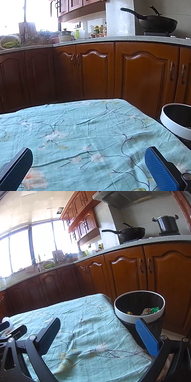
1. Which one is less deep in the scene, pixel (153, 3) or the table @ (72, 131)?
table @ (72, 131)
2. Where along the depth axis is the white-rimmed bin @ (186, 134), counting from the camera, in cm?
29
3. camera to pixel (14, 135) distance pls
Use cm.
31
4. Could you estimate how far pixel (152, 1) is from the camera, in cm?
108
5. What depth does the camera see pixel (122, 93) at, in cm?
99
